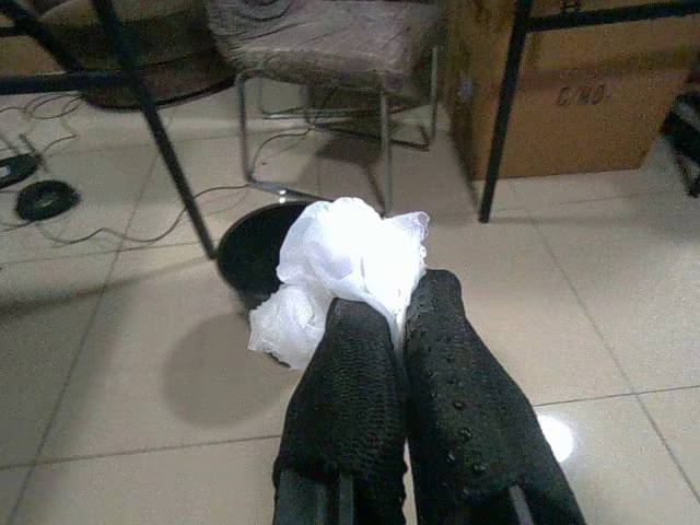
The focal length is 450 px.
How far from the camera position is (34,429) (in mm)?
871

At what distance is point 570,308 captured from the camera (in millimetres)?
955

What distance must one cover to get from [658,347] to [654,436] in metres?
0.19

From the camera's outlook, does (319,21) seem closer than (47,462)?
No

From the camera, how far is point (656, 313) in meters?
0.94

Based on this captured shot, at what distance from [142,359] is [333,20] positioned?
2.884ft

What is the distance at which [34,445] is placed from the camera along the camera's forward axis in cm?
85.4

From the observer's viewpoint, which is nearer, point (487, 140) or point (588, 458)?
point (588, 458)

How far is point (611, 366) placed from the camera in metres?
0.86

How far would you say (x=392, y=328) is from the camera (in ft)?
0.25

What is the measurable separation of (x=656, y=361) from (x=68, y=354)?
1214 mm

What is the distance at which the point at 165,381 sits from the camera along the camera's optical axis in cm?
90.9

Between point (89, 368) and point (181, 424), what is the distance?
26.3 cm

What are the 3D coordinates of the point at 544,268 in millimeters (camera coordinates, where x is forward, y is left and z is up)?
(1031, -441, -10)

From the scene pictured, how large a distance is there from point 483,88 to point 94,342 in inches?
42.54

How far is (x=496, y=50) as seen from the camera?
3.292 feet

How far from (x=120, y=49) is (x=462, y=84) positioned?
35.28 inches

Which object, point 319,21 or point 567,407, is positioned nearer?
point 567,407

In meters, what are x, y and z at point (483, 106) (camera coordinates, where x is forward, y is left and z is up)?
(1.110, -0.325, 0.393)

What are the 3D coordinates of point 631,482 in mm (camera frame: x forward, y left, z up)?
(732, -457, -359)

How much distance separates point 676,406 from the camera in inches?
31.82
